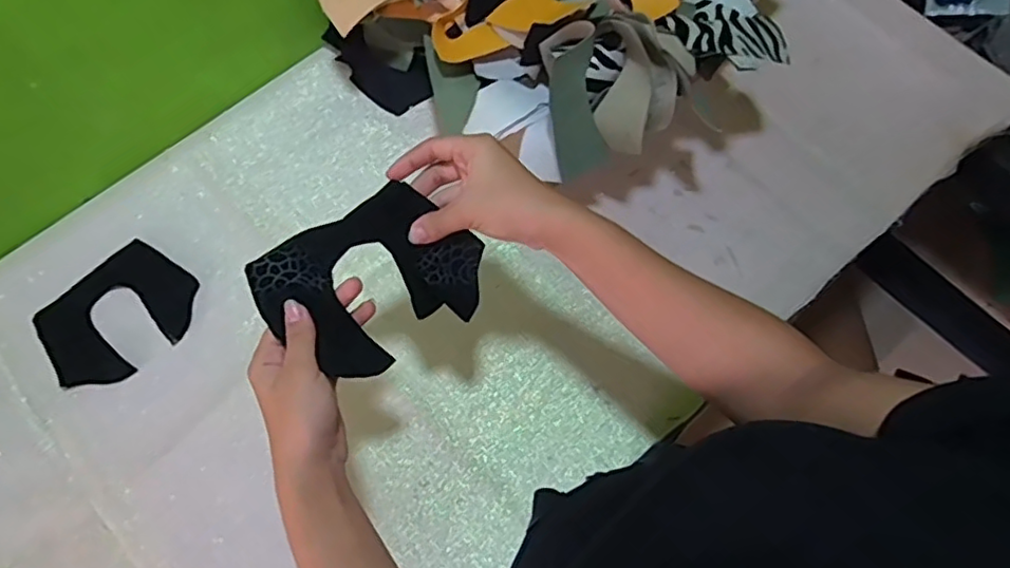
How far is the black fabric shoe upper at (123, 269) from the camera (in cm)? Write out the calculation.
Edge pixels: (58, 381), (197, 279)
Actual span ≈ 17.5 cm
Apparent span = √((197 - 58)² + (381 - 279)²) = 172 px
Focal length ≈ 630 px
Depth = focal length · actual span / apparent span = 630 · 17.5 / 172 = 64.1 cm
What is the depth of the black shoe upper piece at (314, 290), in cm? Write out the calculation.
Edge pixels: (281, 344), (468, 231)
Actual span ≈ 15.4 cm
Apparent span = √((468 - 281)² + (344 - 231)²) = 218 px
Depth = focal length · actual span / apparent span = 630 · 15.4 / 218 = 44.5 cm
